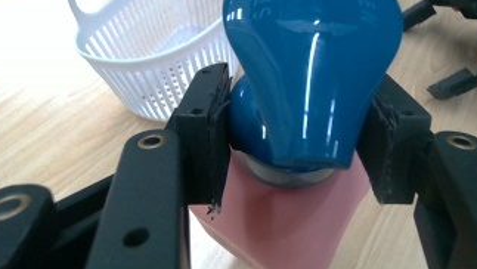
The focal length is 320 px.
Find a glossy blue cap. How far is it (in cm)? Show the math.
Pixel: (313, 21)
Opposite edges: (239, 59), (392, 59)
Size in the image = 392 - 239 = 153 px
Actual size ≈ 3.7 cm
Depth = focal length × actual size / size in the image = 320 × 3.7 / 153 = 7.7 cm
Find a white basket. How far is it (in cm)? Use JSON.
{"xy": [152, 37], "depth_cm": 31.5}
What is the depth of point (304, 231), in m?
0.11
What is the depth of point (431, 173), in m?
0.07
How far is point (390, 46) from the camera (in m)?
0.08
